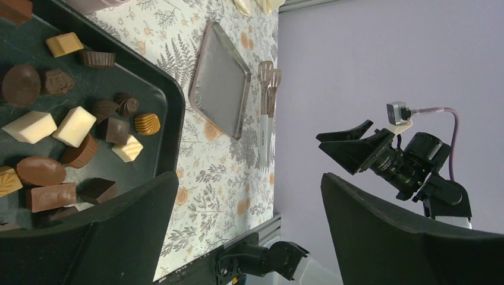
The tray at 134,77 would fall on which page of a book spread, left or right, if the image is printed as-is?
Left.
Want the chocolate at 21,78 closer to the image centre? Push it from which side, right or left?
Left.
